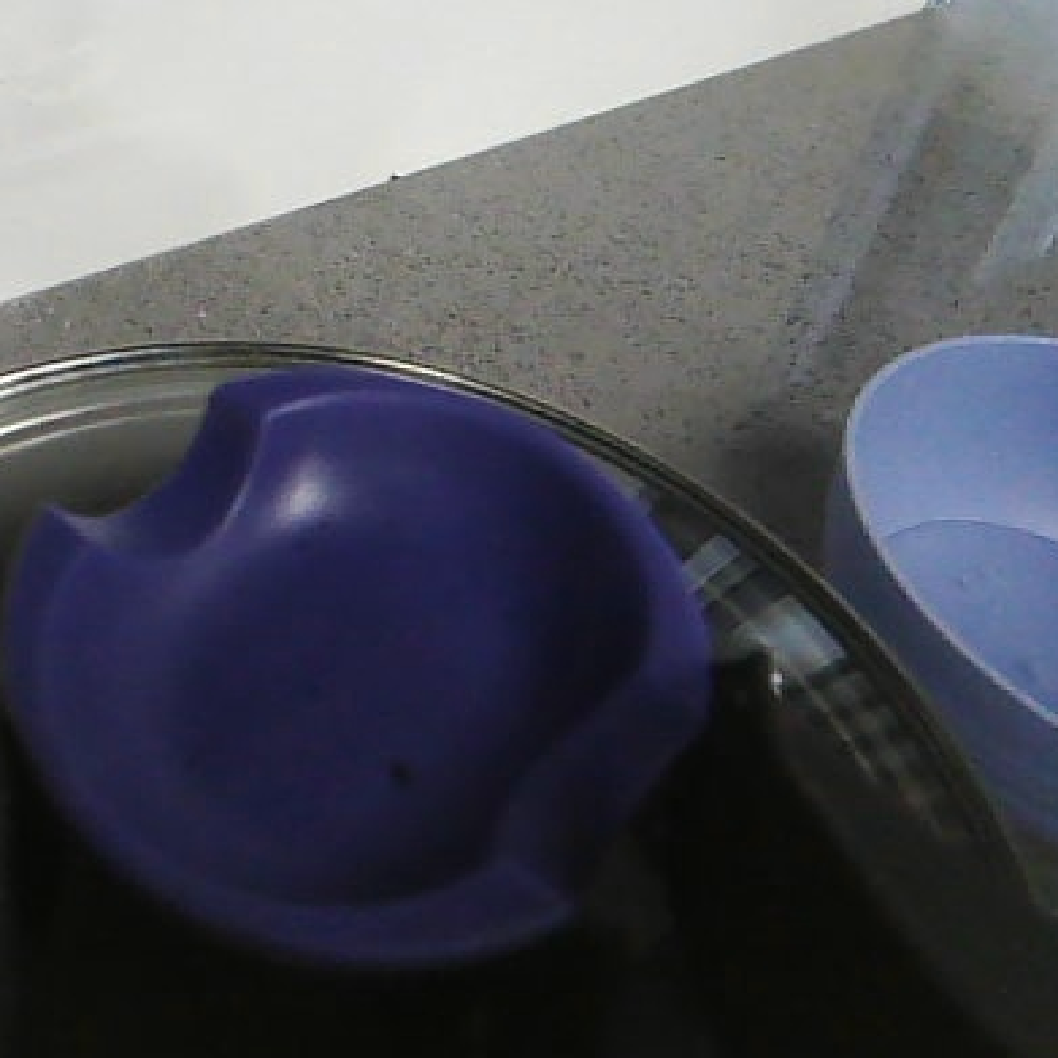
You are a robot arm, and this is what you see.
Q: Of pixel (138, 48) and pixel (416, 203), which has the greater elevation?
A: pixel (138, 48)
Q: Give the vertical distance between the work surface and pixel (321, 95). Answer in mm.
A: 46mm
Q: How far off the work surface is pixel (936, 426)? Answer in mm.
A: 46mm
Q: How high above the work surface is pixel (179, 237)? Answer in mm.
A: 0mm
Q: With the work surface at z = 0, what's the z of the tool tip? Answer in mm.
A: 184mm
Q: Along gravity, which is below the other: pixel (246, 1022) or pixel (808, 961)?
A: pixel (246, 1022)
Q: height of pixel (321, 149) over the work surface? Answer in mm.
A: 23mm
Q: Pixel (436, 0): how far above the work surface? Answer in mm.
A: 73mm
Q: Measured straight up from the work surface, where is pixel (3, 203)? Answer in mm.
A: 38mm
